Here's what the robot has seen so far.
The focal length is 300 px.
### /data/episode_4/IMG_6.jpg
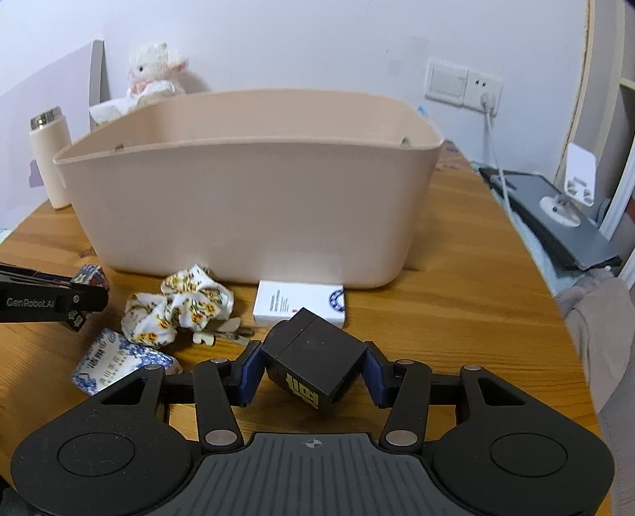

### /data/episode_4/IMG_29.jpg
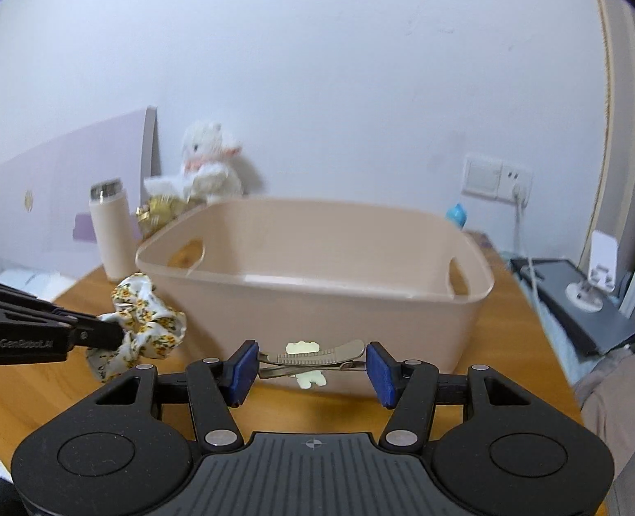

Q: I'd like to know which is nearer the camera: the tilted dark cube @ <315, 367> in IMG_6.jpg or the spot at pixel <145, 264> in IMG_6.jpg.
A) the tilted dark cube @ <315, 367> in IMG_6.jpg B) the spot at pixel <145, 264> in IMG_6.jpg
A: A) the tilted dark cube @ <315, 367> in IMG_6.jpg
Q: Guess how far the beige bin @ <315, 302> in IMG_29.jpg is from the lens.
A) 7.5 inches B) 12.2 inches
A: A) 7.5 inches
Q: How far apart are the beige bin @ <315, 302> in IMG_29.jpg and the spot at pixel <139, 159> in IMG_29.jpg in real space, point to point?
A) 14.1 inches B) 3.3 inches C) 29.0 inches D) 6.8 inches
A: C) 29.0 inches
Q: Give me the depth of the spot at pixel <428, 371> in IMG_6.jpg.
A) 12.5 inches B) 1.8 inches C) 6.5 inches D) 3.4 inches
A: D) 3.4 inches
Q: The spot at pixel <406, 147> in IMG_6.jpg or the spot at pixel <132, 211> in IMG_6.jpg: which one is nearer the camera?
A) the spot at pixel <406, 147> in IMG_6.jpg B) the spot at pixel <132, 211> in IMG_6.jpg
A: A) the spot at pixel <406, 147> in IMG_6.jpg
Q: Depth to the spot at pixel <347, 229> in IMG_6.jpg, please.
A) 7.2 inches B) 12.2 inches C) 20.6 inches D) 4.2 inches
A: A) 7.2 inches
